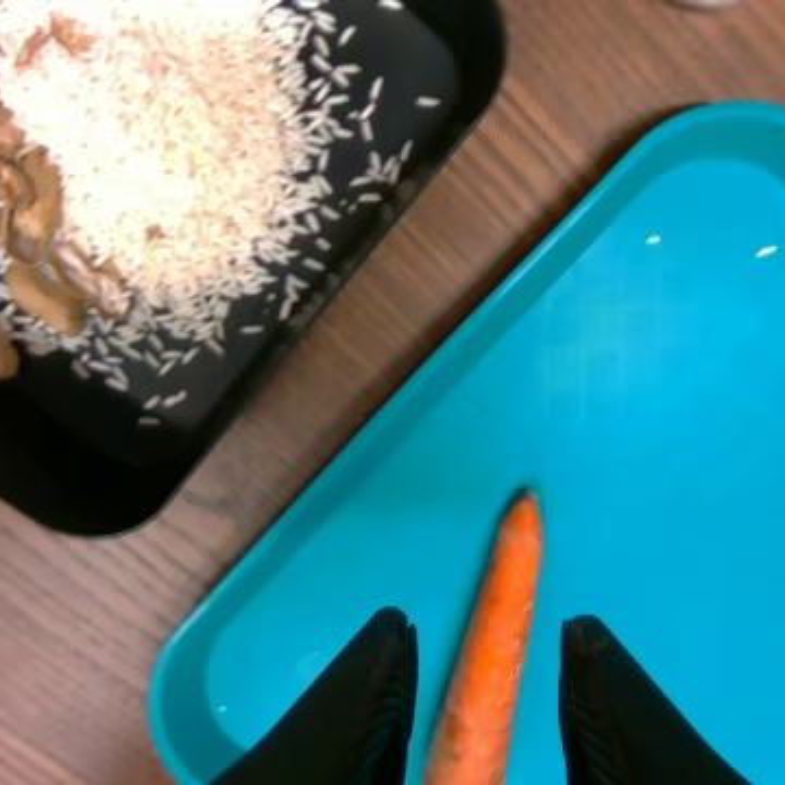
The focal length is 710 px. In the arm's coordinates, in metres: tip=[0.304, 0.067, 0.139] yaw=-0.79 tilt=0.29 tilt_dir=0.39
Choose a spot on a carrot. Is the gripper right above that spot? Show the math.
Carrot: at (476, 716)
Where the gripper would land: (439, 414)
Gap right in the picture ≈ 0.011 m
Gap up in the picture ≈ -0.101 m
Picture right, in the arm's axes = (cos(yaw), sin(yaw)) = (cos(-0.79), sin(-0.79)) = (0.704, -0.710)
Picture up, in the arm's axes = (-sin(yaw), cos(yaw)) = (0.710, 0.704)
Move = gap right × picture right + gap up × picture up = 0.011 × (0.704, -0.710) + (-0.101) × (0.710, 0.704) = (-0.064, -0.079) m
New position = tip + move = (0.304, 0.067) + (-0.064, -0.079) = (0.240, -0.012) m
Distance to move = √((-0.064)² + (-0.079)²) = 0.102 m
Lined up (within 0.02 m)? 0.102 ≥ 0.02, so no
